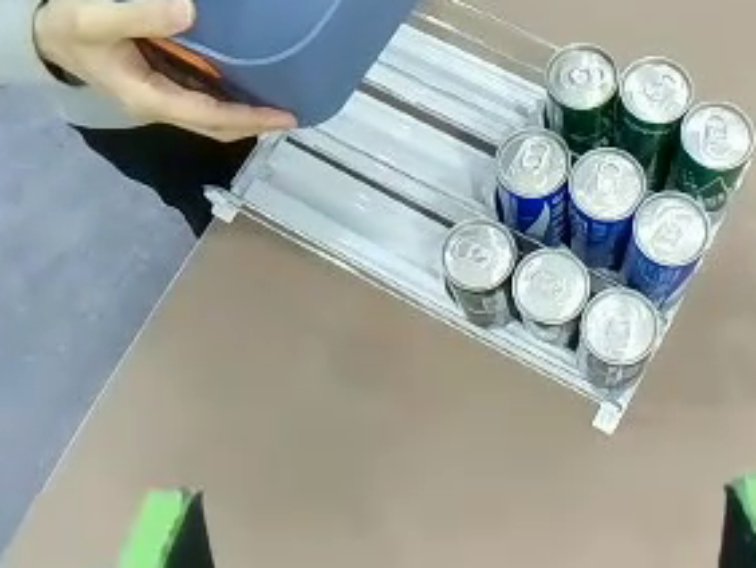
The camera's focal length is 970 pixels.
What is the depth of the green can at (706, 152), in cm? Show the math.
Real span ~ 5.0 cm
Edges: (678, 138), (743, 170)
Apparent span = sqrt((743 - 678)**2 + (170 - 138)**2) = 72 px
Distance = focal length * real span / apparent span = 970 * 5.0 / 72 = 67.4 cm
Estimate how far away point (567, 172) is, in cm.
64.7
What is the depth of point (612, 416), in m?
0.710
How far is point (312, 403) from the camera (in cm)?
74.6
